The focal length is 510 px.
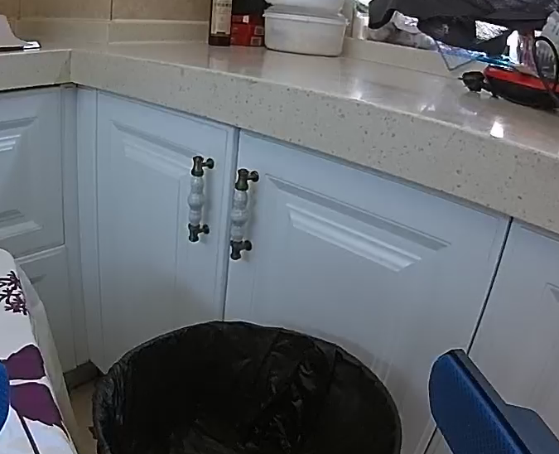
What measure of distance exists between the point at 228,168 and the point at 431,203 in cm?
27.0

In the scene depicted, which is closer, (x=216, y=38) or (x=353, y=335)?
(x=353, y=335)

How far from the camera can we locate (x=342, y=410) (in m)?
0.51

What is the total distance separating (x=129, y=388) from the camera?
0.45 m

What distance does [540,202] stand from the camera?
1.260 feet

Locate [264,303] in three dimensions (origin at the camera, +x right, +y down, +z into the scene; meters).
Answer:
(-0.019, 0.100, 0.662)

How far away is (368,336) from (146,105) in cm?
45.1

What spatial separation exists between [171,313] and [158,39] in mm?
575

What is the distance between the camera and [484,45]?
0.90 meters

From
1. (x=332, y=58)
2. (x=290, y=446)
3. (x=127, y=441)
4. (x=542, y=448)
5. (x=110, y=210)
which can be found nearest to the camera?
(x=542, y=448)

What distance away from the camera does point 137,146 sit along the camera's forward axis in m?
0.76

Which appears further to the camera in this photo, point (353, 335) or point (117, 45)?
point (117, 45)

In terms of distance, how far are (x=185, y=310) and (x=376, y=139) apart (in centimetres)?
44.2

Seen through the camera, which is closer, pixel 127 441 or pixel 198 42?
pixel 127 441

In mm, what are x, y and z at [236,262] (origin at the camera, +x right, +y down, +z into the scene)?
(-57, 47, 677)

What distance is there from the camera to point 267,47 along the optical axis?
3.449 feet

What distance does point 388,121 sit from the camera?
1.494 feet

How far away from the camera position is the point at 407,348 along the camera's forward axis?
0.54m

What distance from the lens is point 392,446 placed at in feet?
1.34

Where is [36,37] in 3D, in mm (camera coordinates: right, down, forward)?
(-610, -484, 1129)

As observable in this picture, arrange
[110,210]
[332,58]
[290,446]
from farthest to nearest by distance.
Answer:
[332,58] > [110,210] > [290,446]

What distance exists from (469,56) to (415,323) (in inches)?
24.38

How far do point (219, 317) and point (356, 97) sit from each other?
38.5 centimetres
